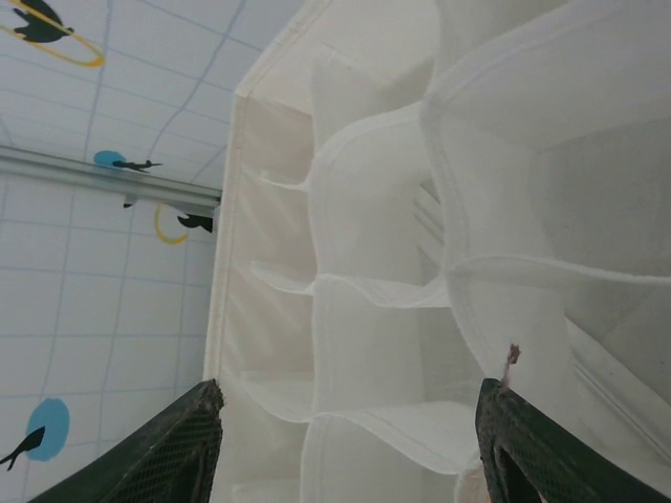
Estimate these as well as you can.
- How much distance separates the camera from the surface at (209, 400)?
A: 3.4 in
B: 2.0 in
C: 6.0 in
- A
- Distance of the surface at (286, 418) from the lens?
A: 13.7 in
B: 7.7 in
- B
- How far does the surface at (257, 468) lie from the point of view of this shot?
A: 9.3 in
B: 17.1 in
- A
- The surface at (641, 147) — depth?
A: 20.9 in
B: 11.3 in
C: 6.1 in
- C
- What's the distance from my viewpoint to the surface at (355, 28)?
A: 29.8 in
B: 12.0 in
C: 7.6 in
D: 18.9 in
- C
